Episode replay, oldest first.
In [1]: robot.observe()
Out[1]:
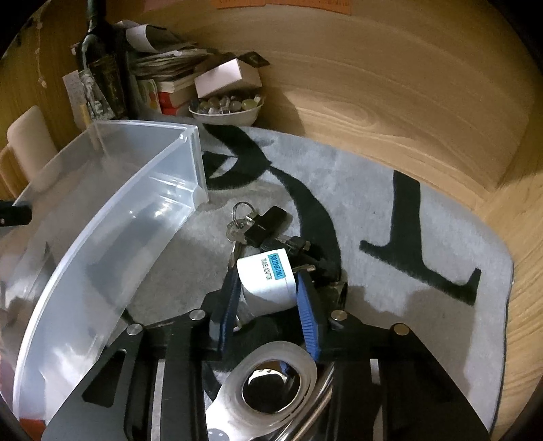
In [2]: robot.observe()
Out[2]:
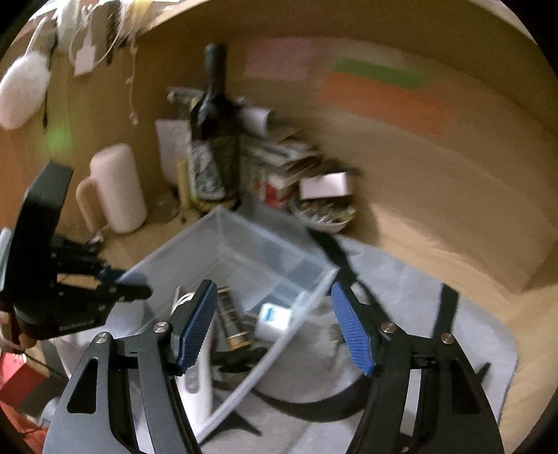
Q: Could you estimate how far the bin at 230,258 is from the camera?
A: 29.2 centimetres
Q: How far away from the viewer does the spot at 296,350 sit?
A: 20.6 centimetres
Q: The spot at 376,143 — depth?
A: 29.5 centimetres
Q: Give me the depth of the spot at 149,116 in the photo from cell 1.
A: 24.6 centimetres
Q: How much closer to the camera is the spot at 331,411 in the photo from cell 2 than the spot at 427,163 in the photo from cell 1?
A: 8.9 centimetres
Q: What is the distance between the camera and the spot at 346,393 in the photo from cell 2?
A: 16.7 centimetres
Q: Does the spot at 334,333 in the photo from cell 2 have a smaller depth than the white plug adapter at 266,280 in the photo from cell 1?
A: nope
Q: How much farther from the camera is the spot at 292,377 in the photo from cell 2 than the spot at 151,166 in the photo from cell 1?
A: 7.5 centimetres
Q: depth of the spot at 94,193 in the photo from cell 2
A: 26.0 centimetres
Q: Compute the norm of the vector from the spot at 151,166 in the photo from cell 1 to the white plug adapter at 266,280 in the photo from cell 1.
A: 9.4 centimetres
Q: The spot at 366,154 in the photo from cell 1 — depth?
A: 28.5 centimetres
